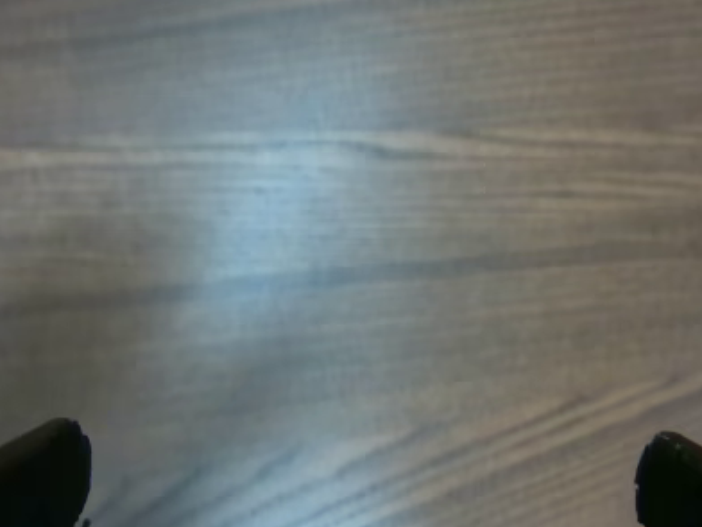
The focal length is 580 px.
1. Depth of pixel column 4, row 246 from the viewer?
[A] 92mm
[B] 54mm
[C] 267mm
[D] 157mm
[C] 267mm
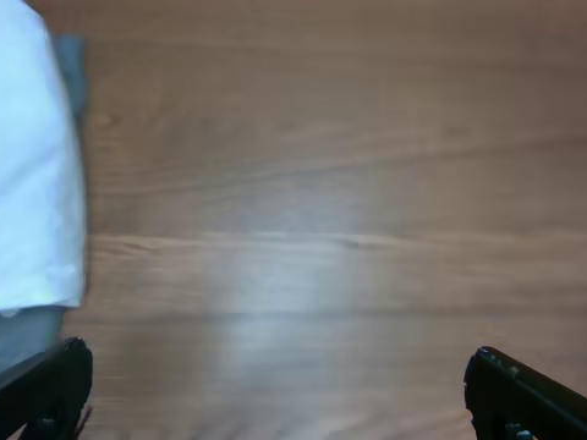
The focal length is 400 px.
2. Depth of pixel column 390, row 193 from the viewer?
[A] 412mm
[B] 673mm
[A] 412mm
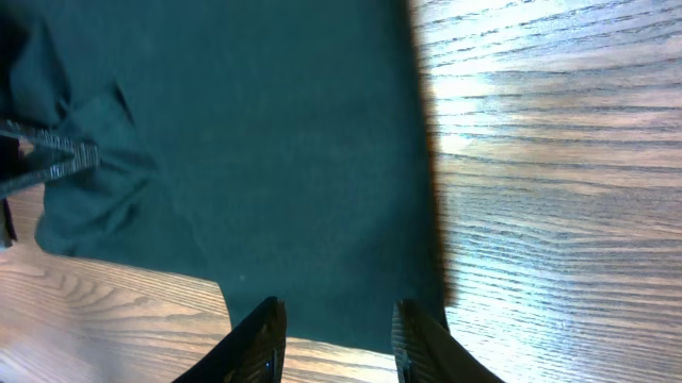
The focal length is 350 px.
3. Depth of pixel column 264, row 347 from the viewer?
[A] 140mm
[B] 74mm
[B] 74mm
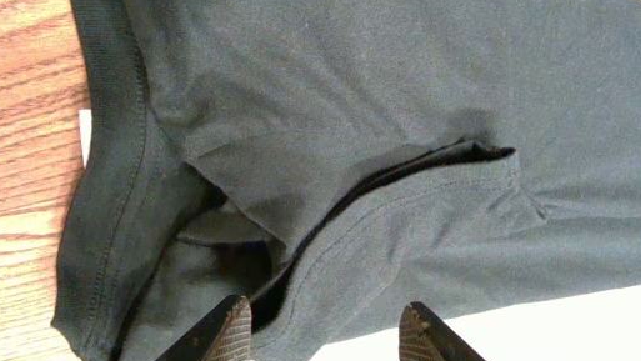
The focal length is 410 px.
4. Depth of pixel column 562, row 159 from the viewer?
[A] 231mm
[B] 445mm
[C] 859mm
[A] 231mm
